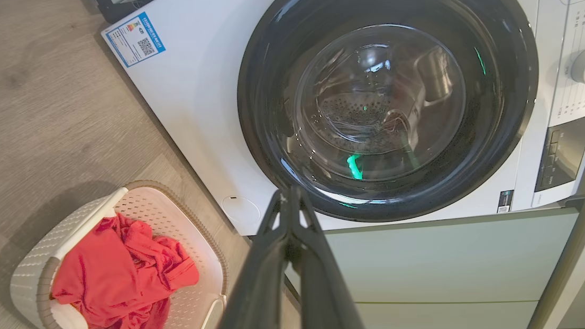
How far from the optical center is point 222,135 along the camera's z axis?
0.56m

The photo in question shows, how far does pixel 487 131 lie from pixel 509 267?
19.10 inches

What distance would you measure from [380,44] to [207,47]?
0.29 meters

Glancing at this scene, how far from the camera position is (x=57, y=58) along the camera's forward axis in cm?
43.6

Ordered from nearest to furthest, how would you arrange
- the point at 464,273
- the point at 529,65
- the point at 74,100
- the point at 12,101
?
1. the point at 529,65
2. the point at 12,101
3. the point at 74,100
4. the point at 464,273

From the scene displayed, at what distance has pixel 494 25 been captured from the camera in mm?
315

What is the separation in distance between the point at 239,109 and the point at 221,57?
95 millimetres

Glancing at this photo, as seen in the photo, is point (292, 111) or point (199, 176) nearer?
point (292, 111)

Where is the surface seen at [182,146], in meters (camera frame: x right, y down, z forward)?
(-0.261, -0.042, 0.619)

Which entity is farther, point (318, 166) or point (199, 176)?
point (199, 176)

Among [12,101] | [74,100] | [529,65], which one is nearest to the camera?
[529,65]

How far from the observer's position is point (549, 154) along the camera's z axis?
0.43 meters

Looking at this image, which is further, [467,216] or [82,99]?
[467,216]

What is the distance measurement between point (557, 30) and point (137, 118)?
0.74m

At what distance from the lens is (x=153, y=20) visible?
443 millimetres

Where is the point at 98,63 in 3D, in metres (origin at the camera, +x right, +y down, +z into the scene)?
(-0.382, -0.200, 0.503)

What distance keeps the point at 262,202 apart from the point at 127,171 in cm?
30.5

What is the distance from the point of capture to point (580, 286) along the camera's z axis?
0.61 meters

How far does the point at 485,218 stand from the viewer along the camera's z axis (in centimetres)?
57.4

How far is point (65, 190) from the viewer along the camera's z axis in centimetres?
41.5

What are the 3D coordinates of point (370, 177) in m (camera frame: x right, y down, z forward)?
(0.163, 0.027, 0.540)

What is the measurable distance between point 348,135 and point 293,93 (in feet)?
0.46

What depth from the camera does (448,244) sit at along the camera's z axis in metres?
0.65
